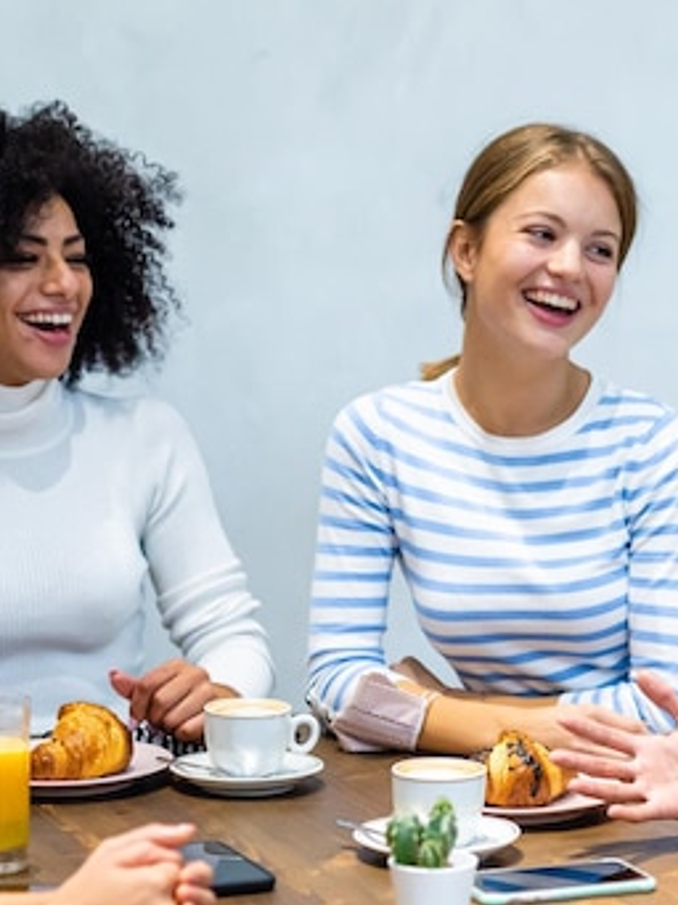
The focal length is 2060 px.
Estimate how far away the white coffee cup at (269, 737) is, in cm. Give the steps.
Edges: (203, 735), (319, 735)
Real size ≈ 10.8 cm
Size in pixels = 319 - 203 = 116 px
Distance = focal length × real size / size in pixels = 2060 × 10.8 / 116 = 191.8 cm
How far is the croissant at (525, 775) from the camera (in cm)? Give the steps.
Edges: (485, 778), (567, 778)
Real size ≈ 7.2 cm
Size in pixels = 567 - 485 = 82 px
Distance = focal length × real size / size in pixels = 2060 × 7.2 / 82 = 180.9 cm
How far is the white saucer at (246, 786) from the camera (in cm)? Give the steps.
Edges: (169, 771), (323, 771)
Real size ≈ 14.3 cm
Size in pixels = 323 - 169 = 154 px
Distance = focal length × real size / size in pixels = 2060 × 14.3 / 154 = 191.3 cm
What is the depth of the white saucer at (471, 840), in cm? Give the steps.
Edges: (351, 837), (519, 837)
Real size ≈ 13.9 cm
Size in pixels = 519 - 351 = 168 px
Distance = focal length × real size / size in pixels = 2060 × 13.9 / 168 = 170.4 cm
